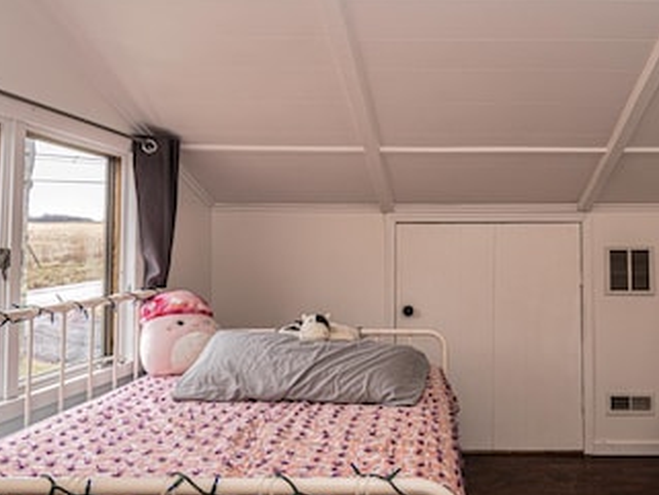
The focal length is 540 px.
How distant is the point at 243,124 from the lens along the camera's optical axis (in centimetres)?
298

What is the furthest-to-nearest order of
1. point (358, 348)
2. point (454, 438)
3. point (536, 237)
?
point (536, 237) → point (358, 348) → point (454, 438)

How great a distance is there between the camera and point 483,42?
219 cm

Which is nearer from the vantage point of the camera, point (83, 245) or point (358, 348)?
point (358, 348)

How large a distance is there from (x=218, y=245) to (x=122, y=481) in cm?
297

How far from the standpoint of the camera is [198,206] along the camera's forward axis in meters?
3.69

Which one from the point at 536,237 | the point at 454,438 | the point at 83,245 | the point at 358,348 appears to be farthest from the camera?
the point at 536,237

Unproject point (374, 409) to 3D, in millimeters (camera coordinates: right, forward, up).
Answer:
(185, 2051, -625)

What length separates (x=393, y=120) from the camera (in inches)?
108

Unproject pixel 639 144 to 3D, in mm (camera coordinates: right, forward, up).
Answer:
(1629, 2640, 545)

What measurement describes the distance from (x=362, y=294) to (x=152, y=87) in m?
1.67

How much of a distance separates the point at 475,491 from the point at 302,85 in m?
2.20

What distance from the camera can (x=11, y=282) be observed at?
2.34 m

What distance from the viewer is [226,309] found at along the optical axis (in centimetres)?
385

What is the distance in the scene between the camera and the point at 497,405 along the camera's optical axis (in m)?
3.33

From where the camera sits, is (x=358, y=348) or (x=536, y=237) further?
(x=536, y=237)

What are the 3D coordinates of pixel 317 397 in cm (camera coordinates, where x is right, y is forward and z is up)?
(-3, 221, -61)

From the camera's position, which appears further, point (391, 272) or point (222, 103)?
point (391, 272)

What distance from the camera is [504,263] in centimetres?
344

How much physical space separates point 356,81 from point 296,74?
0.27 metres

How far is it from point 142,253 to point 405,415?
173 centimetres

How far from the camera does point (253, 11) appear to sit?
2.24 m

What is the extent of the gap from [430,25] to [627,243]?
2038 mm
